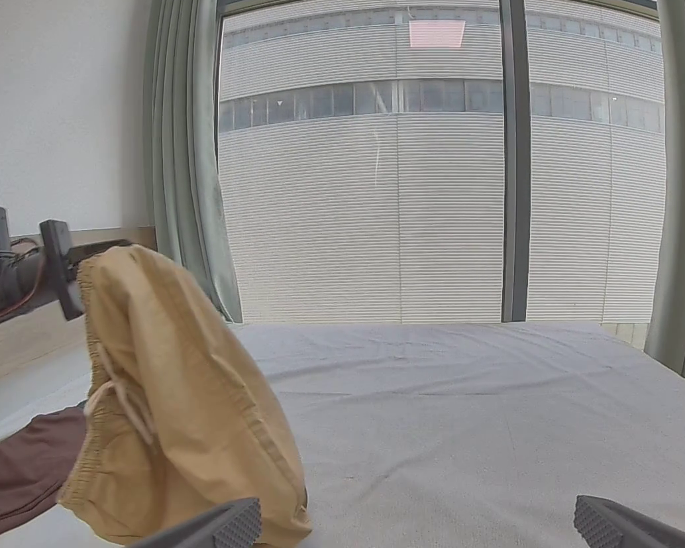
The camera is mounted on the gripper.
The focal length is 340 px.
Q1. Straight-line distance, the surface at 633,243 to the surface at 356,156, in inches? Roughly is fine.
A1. 53 inches.

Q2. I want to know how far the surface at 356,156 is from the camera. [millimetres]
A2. 1579 millimetres.

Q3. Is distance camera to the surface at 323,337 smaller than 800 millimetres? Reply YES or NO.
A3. NO.

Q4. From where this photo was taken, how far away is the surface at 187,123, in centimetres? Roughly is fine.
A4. 151 centimetres.

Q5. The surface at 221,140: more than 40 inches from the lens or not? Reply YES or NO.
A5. YES.

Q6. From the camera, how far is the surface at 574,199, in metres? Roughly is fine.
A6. 1.29 metres.

